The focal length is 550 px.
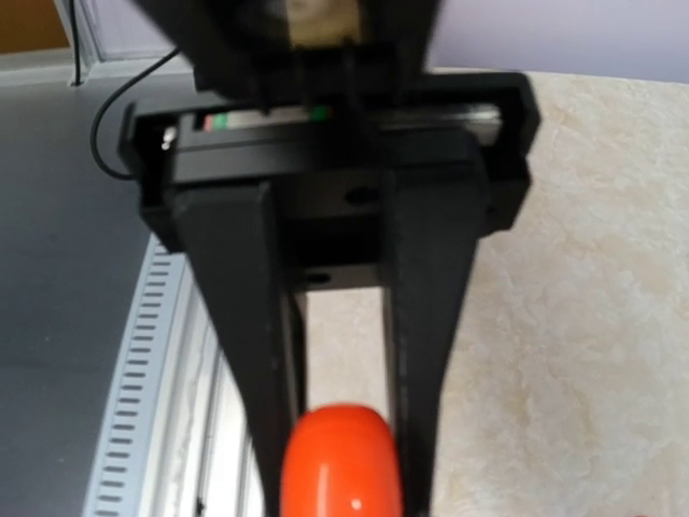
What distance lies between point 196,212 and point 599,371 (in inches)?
15.57

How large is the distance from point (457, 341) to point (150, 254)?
0.922 ft

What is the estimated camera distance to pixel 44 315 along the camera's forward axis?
44.7 centimetres

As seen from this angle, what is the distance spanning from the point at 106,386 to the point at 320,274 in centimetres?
31.8

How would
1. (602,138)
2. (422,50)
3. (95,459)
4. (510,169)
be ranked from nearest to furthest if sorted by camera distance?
(422,50) → (510,169) → (95,459) → (602,138)

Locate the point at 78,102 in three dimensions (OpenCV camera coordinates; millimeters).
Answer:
(-325, -194, 632)

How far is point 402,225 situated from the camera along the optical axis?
10.8 centimetres

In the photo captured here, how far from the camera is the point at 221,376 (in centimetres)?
41.4

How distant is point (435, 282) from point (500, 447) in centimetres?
31.5

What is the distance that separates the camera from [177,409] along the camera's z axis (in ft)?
1.30

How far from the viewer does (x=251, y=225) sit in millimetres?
108

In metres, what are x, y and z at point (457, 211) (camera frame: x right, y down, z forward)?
(0.023, -0.009, 0.108)

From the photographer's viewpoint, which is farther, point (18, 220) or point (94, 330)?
point (18, 220)

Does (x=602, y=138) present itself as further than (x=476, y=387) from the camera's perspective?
Yes

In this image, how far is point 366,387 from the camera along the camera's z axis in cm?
40.8

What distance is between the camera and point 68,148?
0.58 m

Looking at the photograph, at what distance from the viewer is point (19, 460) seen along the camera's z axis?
0.37m

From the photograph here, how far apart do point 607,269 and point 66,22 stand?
68.6 centimetres

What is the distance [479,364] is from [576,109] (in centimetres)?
37.0

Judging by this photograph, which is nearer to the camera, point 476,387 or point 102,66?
point 476,387

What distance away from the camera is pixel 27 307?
45.1 centimetres

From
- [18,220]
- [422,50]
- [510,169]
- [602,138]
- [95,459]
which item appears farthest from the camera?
[602,138]

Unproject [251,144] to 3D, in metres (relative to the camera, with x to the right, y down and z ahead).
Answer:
(-0.019, -0.024, 0.114)
